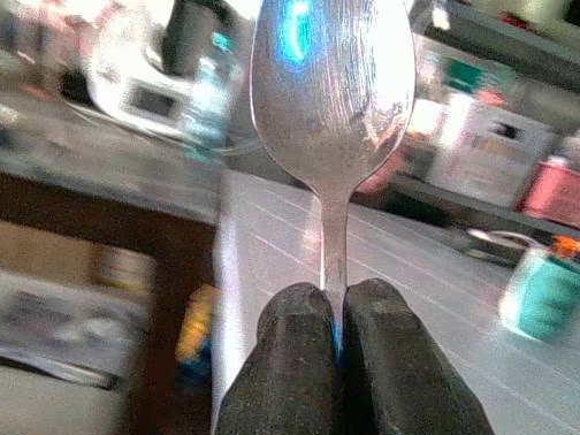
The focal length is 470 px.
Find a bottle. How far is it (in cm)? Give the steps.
Location: (205, 117)
Edges: (198, 145), (227, 37)
Apparent size = sqrt((227 - 198)**2 + (145 - 37)**2) = 112 px
True size ~ 19.9 cm
Depth = focal length * true size / apparent size = 470 * 19.9 / 112 = 83.5 cm
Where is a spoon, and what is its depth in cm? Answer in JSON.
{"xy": [333, 71], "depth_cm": 11.4}
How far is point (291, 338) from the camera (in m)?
0.073
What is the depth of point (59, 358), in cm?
93.9
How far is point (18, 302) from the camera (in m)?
1.040
